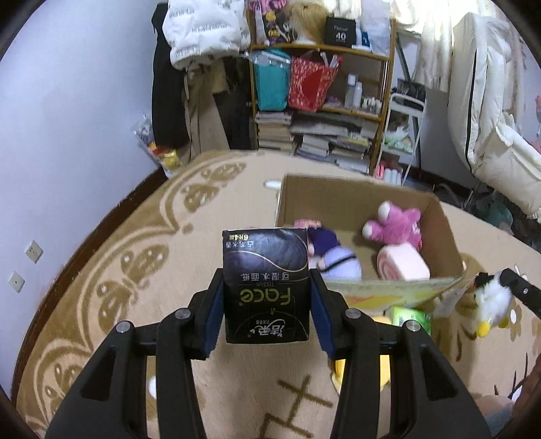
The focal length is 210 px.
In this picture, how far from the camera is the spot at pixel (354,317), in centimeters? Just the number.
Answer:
7.4
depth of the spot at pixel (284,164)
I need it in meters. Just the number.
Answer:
0.514
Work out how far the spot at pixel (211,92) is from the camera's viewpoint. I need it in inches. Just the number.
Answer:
35.5
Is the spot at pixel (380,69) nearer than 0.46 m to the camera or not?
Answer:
nope
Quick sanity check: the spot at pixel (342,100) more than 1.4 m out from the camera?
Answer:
nope
